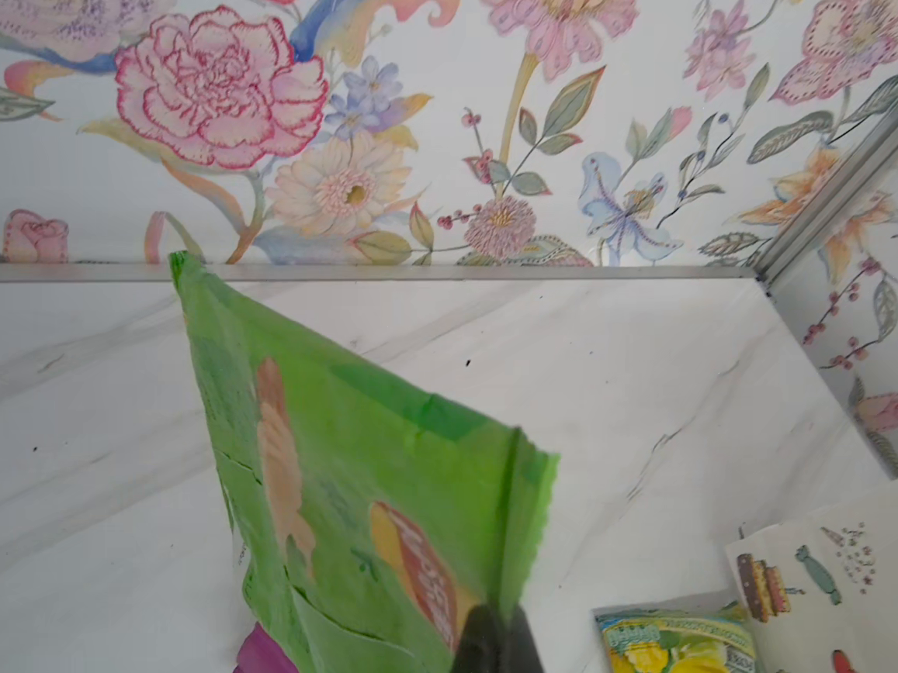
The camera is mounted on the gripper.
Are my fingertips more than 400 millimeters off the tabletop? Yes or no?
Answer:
No.
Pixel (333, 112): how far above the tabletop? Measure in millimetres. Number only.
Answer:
146
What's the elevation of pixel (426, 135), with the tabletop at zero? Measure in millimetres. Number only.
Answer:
134
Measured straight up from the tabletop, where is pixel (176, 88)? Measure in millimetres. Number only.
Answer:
151
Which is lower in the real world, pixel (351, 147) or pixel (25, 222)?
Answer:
pixel (25, 222)
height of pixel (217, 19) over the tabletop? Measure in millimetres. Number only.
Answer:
207
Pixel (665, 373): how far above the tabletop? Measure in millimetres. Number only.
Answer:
0
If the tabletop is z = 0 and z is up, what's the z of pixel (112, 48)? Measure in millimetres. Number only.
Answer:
176
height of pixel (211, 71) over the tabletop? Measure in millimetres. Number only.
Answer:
169
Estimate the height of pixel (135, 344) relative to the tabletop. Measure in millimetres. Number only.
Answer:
0
